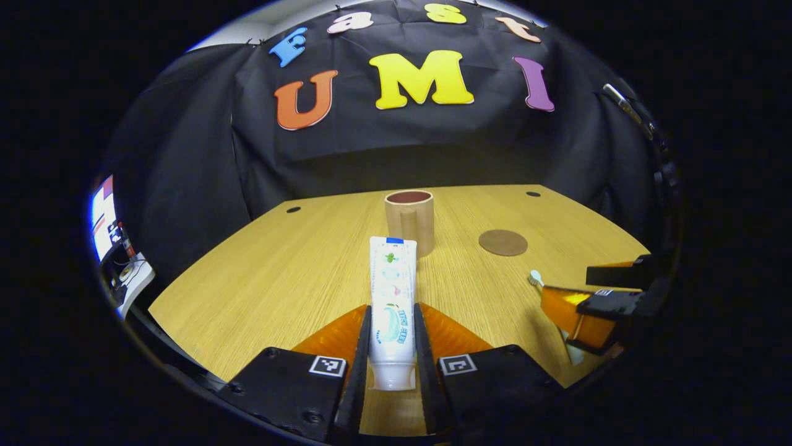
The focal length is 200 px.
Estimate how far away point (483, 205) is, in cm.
44.5
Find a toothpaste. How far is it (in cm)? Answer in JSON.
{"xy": [391, 297], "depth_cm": 13.3}
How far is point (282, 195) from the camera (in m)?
0.700
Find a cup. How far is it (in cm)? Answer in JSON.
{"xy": [410, 214], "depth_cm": 24.1}
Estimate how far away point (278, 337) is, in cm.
15.9
